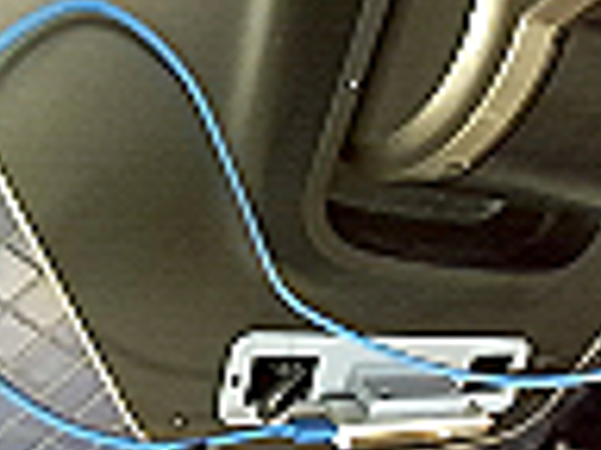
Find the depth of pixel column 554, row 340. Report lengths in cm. about 40.9 cm
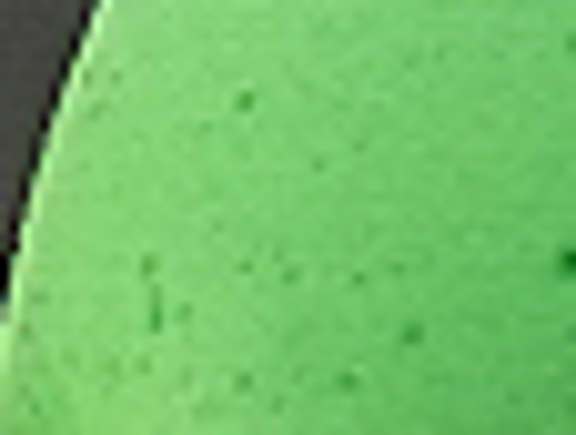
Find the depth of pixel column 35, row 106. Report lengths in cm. about 43.4 cm
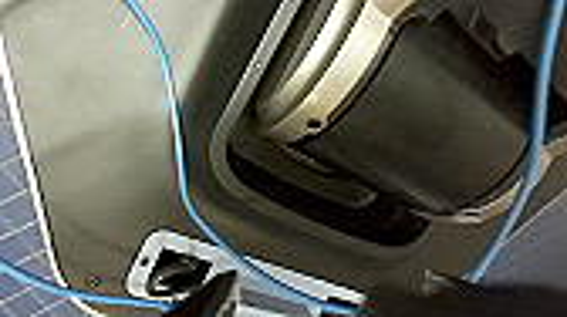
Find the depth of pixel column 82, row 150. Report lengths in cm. about 19.6 cm
